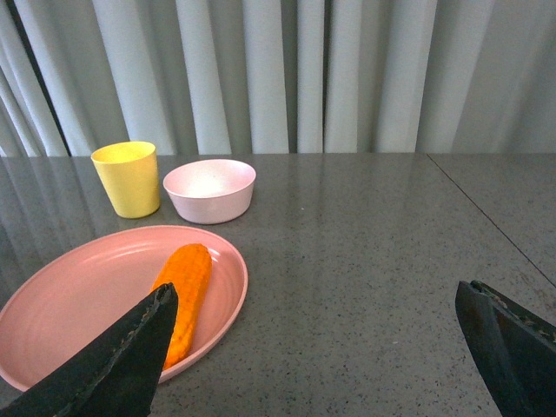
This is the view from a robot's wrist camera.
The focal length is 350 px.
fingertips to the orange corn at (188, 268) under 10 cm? no
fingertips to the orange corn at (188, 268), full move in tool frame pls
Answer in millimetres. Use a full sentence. In the gripper's own frame, the offset from the fingertips to the orange corn at (188, 268) is 88 mm left, 125 mm down and 162 mm forward.
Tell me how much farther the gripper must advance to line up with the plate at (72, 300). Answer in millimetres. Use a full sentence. Moving straight along its axis, the tool tip reaches the level of the plate at (72, 300) after 157 mm.
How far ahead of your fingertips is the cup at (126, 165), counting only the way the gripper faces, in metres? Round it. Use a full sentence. The approach-axis offset between the TCP and the cup at (126, 165) is 0.30 m.
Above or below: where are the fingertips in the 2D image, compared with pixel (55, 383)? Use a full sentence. In the 2D image, the fingertips are above pixel (55, 383).
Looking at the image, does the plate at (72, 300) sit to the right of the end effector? no
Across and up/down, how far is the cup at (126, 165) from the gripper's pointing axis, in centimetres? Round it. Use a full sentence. The alignment correction needed for the cup at (126, 165) in the gripper's frame is 19 cm left and 8 cm down.
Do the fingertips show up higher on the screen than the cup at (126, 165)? No.
